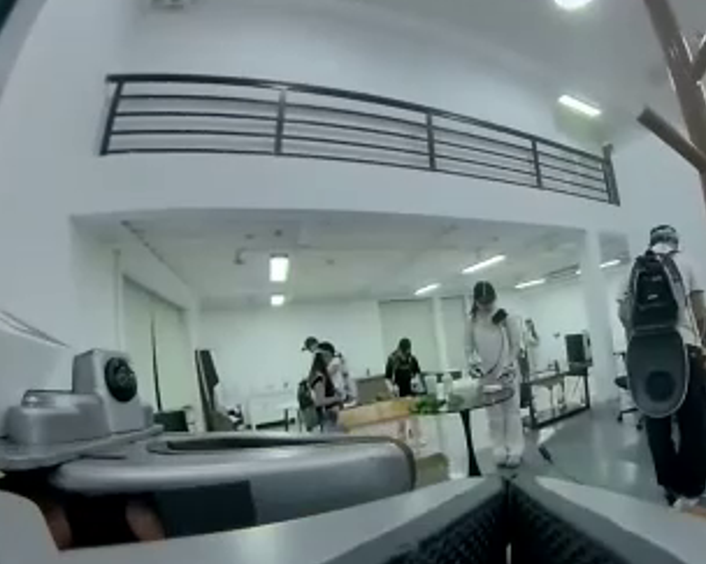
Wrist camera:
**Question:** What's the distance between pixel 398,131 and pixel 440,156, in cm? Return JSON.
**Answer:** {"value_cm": 54.5}

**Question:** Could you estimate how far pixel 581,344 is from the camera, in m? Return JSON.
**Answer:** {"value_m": 4.558}

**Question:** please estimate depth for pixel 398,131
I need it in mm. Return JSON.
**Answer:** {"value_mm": 3861}

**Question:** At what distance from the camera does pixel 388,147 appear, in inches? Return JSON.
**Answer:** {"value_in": 146.5}

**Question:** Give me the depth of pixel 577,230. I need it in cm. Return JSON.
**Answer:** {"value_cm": 400.1}

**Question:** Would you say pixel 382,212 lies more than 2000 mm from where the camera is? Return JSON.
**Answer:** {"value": true}

